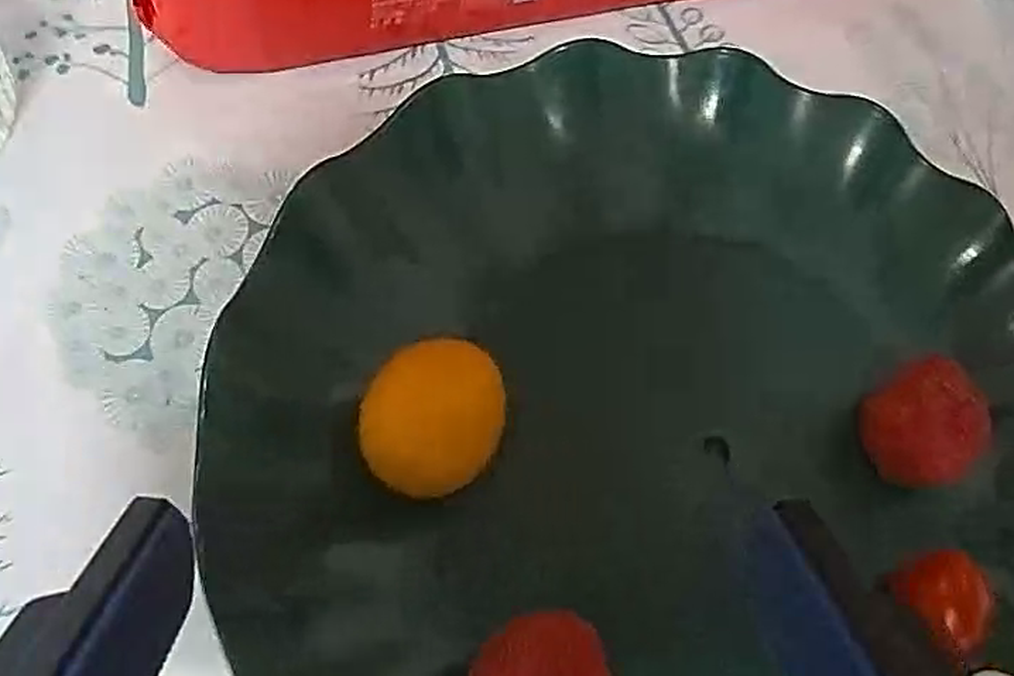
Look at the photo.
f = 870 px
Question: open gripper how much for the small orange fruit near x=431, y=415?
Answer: Approximately 3.2 cm.

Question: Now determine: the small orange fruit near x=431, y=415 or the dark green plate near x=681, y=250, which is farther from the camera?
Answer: I'd go with the dark green plate.

